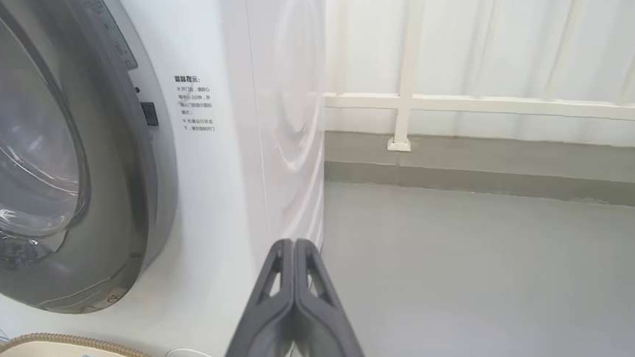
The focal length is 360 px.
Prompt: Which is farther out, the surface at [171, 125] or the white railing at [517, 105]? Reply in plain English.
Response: Probably the white railing at [517, 105].

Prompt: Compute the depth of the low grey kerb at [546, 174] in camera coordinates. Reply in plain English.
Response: 43.1 inches from the camera.

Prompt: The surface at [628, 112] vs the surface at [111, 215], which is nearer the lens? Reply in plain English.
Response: The surface at [111, 215], by the look of it.

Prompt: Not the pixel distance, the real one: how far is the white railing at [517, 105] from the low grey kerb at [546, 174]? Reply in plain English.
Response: ~8.8 inches

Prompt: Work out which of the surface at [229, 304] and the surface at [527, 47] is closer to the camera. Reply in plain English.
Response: It's the surface at [229, 304].

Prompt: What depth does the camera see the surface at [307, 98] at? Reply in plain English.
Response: Roughly 21.3 inches from the viewpoint.

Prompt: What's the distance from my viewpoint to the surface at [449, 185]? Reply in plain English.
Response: Depth: 45.2 inches.

